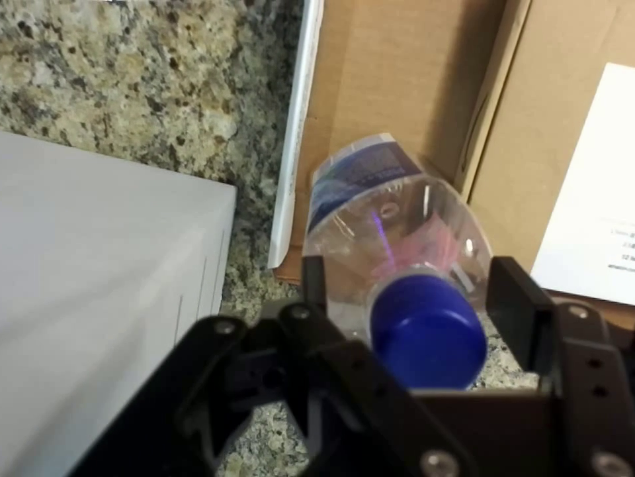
Question: Compare the depth of the spot at pixel (401, 312) and the spot at pixel (592, 52). Which is farther?
Answer: spot at pixel (592, 52)

Question: What depth does the camera see the spot at pixel (138, 393) at, in cm?
Answer: 9.4

Question: Are the camera and the spot at pixel (342, 348) separated by more than 4 centimetres?
Answer: yes

Question: Depth estimate for the spot at pixel (124, 380), please. I need it in cm.
Answer: 13.7

Question: What's the distance from my viewpoint to the spot at pixel (139, 31), in cm?
Answer: 26.9

Question: Checking: how far is the spot at pixel (618, 366) from my camera right now, in cm?
Answer: 9.5

